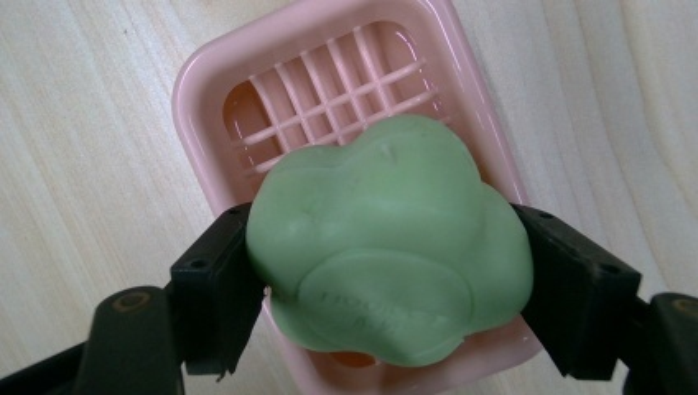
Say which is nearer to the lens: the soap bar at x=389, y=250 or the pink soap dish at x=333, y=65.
The soap bar.

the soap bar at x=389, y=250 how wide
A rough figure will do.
54 millimeters.

